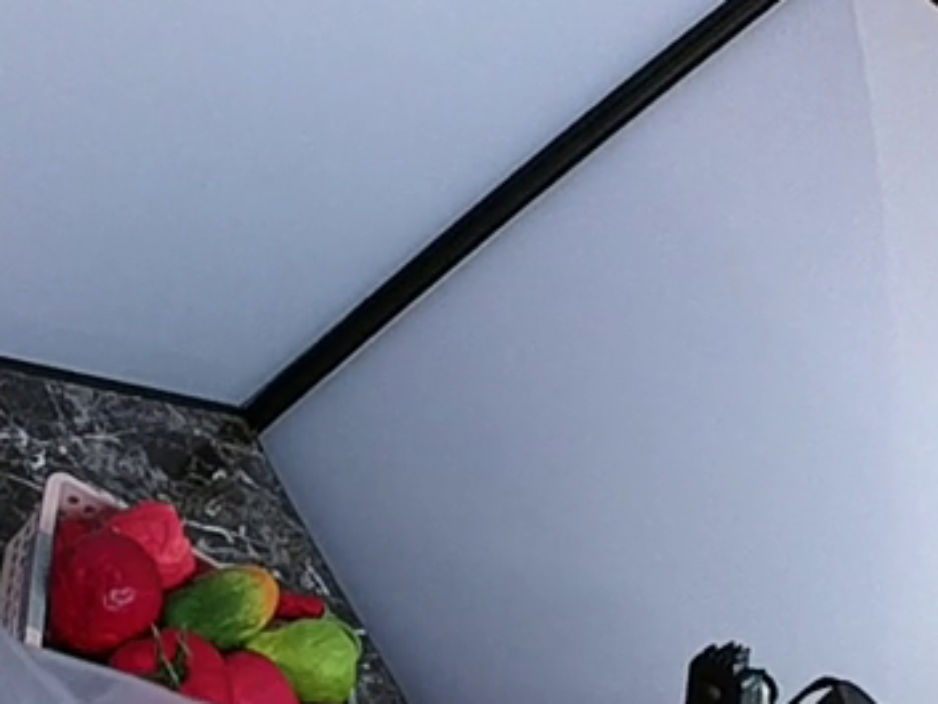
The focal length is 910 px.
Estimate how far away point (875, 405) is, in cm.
82.8
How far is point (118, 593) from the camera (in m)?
0.506
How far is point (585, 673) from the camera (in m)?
0.934
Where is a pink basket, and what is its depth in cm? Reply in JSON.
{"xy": [22, 593], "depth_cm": 52.2}
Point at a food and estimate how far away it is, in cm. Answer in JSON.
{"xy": [317, 652], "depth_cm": 64.7}
